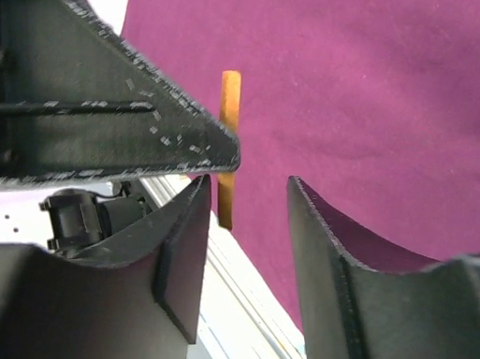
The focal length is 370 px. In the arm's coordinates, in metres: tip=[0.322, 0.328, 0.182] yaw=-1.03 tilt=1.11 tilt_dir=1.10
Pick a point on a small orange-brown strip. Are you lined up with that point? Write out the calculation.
Small orange-brown strip: at (232, 78)
Where the gripper would land if lowered straight down: (248, 184)
Error right in the picture ≈ 0.005 m (measured in the arm's xy plane; from this camera angle, the point appears left of the landing spot)
Error up in the picture ≈ 0.040 m
Picture right, in the arm's axes = (cos(yaw), sin(yaw)) = (cos(-1.03), sin(-1.03)) = (0.515, -0.857)
Picture up, in the arm's axes = (-sin(yaw), cos(yaw)) = (0.857, 0.515)
Move = error right × picture right + error up × picture up = 0.005 × (0.515, -0.857) + 0.040 × (0.857, 0.515) = (0.037, 0.016) m
Target = tip + move = (0.322, 0.328) + (0.037, 0.016) = (0.359, 0.344) m
Length of the move = √(0.037² + 0.016²) = 0.040 m
Lined up (within 0.02 m)? 0.040 ≥ 0.02, so no
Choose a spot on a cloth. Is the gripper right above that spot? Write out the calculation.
Cloth: at (382, 32)
Where the gripper would land if lowered straight down: (248, 184)
Error right in the picture ≈ -0.023 m (measured in the arm's xy plane; from this camera angle, the point appears right of the landing spot)
Error up in the picture ≈ 0.097 m
Picture right, in the arm's axes = (cos(yaw), sin(yaw)) = (cos(-1.03), sin(-1.03)) = (0.515, -0.857)
Picture up, in the arm's axes = (-sin(yaw), cos(yaw)) = (0.857, 0.515)
Move = error right × picture right + error up × picture up = -0.023 × (0.515, -0.857) + 0.097 × (0.857, 0.515) = (0.071, 0.070) m
Target = tip + move = (0.322, 0.328) + (0.071, 0.070) = (0.393, 0.398) m
Length of the move = √(0.071² + 0.070²) = 0.100 m
Lined up (within 0.02 m)? 0.100 ≥ 0.02, so no
